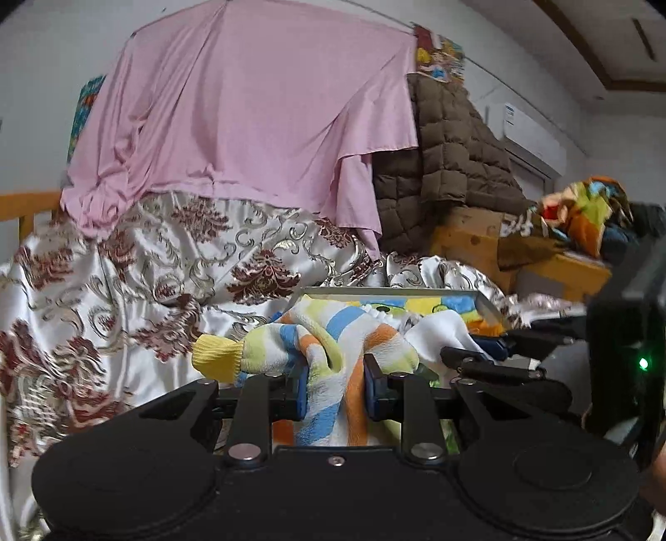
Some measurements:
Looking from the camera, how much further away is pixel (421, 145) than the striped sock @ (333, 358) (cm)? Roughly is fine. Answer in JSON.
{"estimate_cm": 73}
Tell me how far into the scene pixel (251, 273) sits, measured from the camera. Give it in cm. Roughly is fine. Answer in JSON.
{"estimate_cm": 60}
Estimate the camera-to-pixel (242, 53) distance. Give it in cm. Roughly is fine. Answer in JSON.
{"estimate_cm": 92}
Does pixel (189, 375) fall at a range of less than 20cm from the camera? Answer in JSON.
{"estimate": false}
